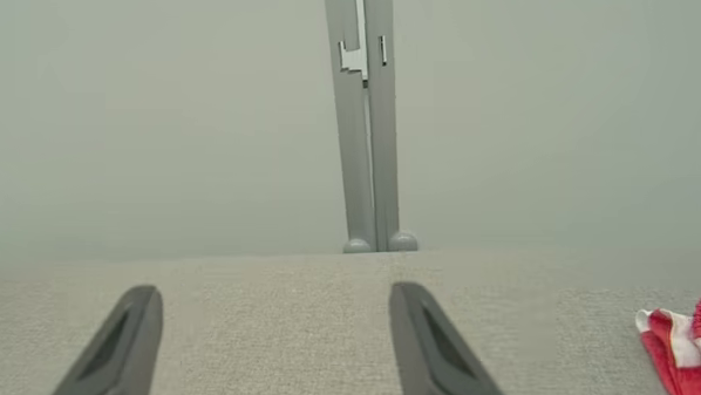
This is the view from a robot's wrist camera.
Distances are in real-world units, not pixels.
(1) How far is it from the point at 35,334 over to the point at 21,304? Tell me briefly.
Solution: Looks like 5.7 cm.
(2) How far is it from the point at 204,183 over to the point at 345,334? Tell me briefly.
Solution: Looks like 42.5 cm.
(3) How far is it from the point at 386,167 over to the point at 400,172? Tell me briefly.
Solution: Looks like 1.8 cm.
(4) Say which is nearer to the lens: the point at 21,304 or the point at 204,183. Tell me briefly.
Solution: The point at 21,304, it seems.
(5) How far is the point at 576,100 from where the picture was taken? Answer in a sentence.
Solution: That's 67.9 cm.
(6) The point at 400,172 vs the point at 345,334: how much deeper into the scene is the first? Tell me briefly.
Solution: By about 36.5 cm.
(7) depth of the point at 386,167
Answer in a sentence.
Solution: It's roughly 71.4 cm from the lens.
